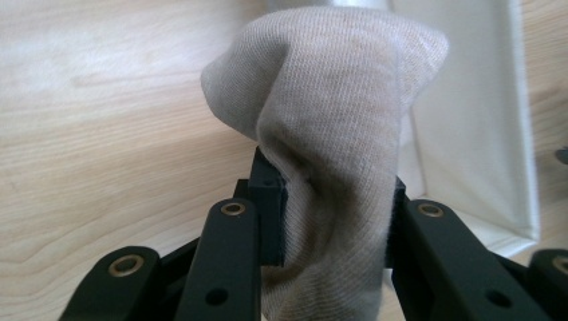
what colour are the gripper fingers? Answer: Black
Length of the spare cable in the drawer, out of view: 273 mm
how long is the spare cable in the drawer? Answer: 273 mm
does pixel (437, 87) exceed 500mm in distance from the camera
Return a boolean. Answer: false
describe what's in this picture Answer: A black gripper holds a bunched-up beige knit fabric item above a light wood-grain surface, with a white tray-like container beside it.
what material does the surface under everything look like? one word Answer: Wood
